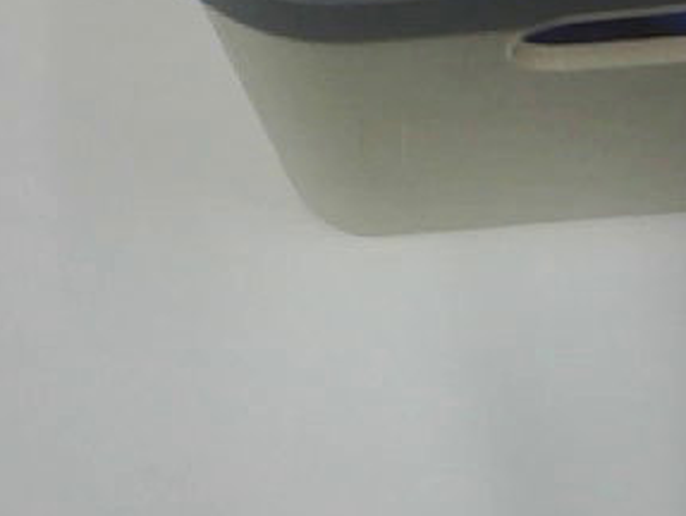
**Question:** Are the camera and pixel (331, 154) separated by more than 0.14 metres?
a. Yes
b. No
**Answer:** a

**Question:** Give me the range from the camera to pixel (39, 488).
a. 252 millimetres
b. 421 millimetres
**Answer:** b

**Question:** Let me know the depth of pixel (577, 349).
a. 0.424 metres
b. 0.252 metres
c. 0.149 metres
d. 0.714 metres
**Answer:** a

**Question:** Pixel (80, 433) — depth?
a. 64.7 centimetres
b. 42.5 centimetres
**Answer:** b

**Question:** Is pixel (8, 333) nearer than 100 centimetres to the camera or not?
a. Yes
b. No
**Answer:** a

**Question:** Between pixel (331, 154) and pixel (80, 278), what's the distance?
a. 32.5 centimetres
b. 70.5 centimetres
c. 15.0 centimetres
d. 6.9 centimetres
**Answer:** c

